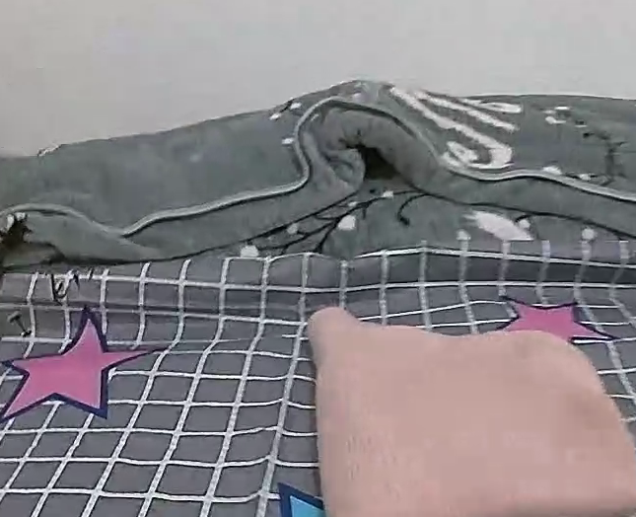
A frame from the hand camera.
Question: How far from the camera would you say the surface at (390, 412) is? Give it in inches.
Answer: ~15.0 in

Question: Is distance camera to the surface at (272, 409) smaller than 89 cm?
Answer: Yes

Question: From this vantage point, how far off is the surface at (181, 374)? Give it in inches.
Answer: ~21.1 in

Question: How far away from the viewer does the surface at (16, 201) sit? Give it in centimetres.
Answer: ~69.9 cm

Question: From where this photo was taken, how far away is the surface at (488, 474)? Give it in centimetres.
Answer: ~31.3 cm

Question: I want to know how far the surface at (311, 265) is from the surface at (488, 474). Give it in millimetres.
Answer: ~353 mm

